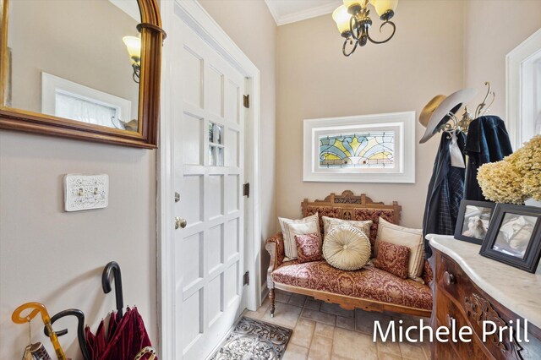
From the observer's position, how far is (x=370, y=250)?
1.98 meters

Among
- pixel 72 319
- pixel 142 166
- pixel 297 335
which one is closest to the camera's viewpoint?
pixel 72 319

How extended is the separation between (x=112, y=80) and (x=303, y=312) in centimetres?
223

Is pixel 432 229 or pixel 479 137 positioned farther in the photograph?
pixel 432 229

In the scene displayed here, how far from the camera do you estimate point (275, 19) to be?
258cm

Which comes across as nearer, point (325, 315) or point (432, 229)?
point (432, 229)

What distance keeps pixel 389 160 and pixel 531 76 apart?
1111 mm

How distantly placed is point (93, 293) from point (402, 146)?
262 cm

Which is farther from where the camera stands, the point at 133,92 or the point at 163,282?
the point at 163,282

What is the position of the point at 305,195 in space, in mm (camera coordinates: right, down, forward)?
(423, 189, 2580)

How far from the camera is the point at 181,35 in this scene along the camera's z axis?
1226 millimetres

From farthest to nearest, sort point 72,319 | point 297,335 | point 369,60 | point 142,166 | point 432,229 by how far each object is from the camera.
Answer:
point 369,60 → point 297,335 → point 432,229 → point 142,166 → point 72,319

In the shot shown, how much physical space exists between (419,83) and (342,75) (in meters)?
0.78

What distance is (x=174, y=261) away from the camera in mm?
1142

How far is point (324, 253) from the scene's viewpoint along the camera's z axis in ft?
6.54

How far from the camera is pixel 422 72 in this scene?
7.22 ft

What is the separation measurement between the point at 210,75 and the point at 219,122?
326 millimetres

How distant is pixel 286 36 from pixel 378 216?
7.82ft

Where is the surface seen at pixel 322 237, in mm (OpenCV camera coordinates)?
(562, 626, 2311)

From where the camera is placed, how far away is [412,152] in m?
2.19

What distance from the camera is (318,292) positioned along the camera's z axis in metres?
1.81

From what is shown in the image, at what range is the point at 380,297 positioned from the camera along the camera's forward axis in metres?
1.65

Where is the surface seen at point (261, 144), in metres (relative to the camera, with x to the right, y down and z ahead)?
(-0.09, -0.37, 2.22)
